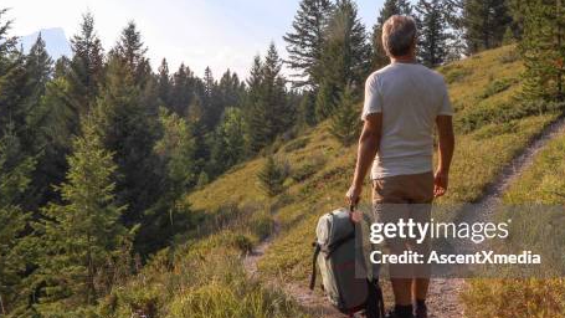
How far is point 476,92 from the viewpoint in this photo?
23.3 m

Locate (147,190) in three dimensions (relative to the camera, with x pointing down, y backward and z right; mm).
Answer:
(1220, -17386, -5189)

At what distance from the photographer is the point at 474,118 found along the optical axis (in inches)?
681

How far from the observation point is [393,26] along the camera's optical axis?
363cm

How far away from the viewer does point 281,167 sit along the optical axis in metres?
26.7

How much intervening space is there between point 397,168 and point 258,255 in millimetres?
6813

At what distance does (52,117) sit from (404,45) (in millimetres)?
31822

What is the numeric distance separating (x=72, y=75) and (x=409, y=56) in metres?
27.9

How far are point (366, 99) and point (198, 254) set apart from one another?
21.0 feet

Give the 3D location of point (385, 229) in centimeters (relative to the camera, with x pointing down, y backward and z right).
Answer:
(59, -375, 86)

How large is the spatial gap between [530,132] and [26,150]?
66.0 ft

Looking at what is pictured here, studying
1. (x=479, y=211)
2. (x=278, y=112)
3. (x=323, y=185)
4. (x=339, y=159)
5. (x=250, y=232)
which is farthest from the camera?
(x=278, y=112)

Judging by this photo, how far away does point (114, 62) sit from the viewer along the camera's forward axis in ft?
76.4

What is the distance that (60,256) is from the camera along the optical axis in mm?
10404

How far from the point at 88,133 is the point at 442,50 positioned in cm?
4421

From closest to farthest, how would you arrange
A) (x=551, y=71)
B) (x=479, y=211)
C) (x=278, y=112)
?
1. (x=479, y=211)
2. (x=551, y=71)
3. (x=278, y=112)

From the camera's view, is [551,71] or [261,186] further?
[261,186]

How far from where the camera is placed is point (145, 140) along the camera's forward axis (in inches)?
706

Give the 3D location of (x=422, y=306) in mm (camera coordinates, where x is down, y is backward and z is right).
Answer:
(1390, -4227, 1325)

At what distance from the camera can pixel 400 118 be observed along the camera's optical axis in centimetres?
359

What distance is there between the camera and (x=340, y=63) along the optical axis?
43.4 metres

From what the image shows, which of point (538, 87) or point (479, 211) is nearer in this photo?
point (479, 211)
